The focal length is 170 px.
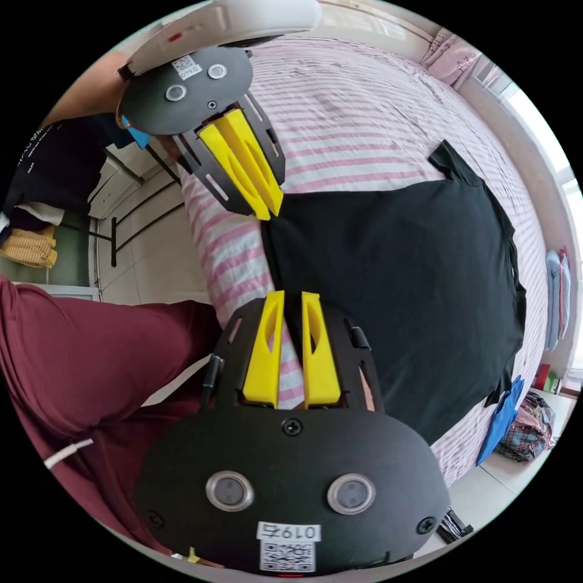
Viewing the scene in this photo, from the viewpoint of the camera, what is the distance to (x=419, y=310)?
0.679ft

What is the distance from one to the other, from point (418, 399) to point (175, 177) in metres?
1.270

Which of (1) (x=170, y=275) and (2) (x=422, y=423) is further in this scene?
(1) (x=170, y=275)

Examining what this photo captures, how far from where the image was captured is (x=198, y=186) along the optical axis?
0.214 m

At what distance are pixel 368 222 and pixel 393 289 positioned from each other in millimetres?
98

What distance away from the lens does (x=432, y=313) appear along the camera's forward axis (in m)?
0.208

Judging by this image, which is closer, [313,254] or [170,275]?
[313,254]

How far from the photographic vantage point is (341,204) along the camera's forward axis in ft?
0.686

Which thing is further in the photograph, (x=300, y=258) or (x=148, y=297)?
(x=148, y=297)

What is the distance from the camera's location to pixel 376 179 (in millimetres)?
218

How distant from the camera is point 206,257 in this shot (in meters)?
0.224

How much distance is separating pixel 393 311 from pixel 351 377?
17.8 cm

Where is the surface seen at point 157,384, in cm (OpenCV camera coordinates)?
(-22.6, 14.6, 20.3)

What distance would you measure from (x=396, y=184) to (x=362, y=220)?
0.378ft

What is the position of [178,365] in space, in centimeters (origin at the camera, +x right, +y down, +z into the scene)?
(-21.1, 12.7, 25.1)

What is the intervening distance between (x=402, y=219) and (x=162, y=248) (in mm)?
1096

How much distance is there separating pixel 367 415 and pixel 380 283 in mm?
191

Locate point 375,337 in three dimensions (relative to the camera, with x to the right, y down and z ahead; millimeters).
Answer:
(106, 55, 203)

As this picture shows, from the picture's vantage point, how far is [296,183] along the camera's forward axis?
0.211 metres

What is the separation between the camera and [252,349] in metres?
0.077

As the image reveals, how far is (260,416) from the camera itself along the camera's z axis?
0.047 m
